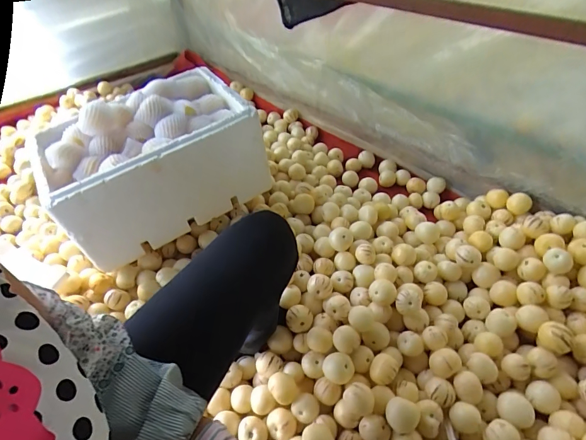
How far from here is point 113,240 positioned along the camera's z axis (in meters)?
0.81

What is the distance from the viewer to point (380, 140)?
1.16 metres

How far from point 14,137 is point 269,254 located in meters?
1.32

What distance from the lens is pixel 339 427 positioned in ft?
2.13

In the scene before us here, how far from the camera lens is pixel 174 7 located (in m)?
1.39

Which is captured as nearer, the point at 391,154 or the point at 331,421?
the point at 331,421

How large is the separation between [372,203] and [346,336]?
455 mm

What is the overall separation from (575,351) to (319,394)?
487 millimetres

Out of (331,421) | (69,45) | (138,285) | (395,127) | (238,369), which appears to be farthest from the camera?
(69,45)

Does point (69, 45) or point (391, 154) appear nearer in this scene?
point (391, 154)

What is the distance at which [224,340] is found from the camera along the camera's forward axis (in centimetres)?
55.5

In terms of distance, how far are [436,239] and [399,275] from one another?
7.17 inches

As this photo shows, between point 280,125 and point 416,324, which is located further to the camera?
point 280,125

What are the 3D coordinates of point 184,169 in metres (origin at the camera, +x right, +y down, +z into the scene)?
(-0.214, -0.101, 0.735)

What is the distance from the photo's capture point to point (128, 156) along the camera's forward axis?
2.405ft

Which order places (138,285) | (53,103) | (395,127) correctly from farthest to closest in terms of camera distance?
1. (53,103)
2. (395,127)
3. (138,285)

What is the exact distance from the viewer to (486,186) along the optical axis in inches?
39.76

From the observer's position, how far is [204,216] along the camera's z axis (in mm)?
877

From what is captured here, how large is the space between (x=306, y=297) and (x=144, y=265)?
15.87 inches

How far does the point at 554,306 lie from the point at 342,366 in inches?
17.34

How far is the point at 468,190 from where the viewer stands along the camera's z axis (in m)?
1.05

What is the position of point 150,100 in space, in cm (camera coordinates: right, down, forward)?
(-31.3, -26.3, 81.6)

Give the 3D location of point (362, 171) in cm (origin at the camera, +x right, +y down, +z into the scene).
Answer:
(21.2, -14.7, 112.8)
